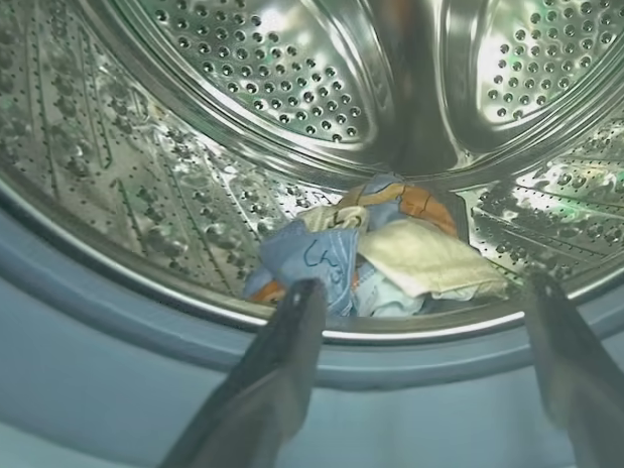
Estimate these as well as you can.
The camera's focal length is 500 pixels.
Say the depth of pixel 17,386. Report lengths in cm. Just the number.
19.0
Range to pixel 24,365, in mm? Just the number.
196
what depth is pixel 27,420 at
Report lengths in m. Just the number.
0.184
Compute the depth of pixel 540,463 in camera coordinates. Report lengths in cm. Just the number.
17.5
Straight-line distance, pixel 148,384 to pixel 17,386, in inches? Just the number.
1.6
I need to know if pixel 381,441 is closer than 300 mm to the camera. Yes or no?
yes
